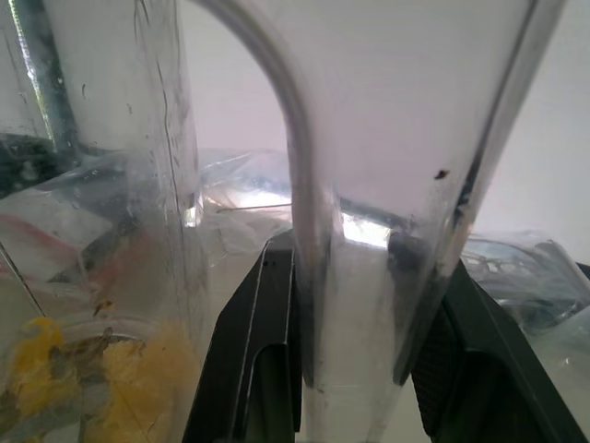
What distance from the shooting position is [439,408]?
65 mm

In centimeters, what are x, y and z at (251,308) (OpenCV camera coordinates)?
(-0.7, 1.6, 6.6)

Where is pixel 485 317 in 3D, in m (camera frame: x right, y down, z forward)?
(0.035, 0.017, 0.064)

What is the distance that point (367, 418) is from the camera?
0.08 m

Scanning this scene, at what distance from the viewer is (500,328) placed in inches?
2.47

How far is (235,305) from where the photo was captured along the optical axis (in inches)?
2.61

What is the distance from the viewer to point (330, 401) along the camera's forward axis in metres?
0.08

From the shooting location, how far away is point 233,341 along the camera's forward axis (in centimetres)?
6.1

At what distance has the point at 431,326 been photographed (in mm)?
68

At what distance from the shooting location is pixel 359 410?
78 millimetres

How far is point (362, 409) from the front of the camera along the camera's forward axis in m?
0.08

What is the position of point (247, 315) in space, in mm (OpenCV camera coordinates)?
(-7, 17, 65)
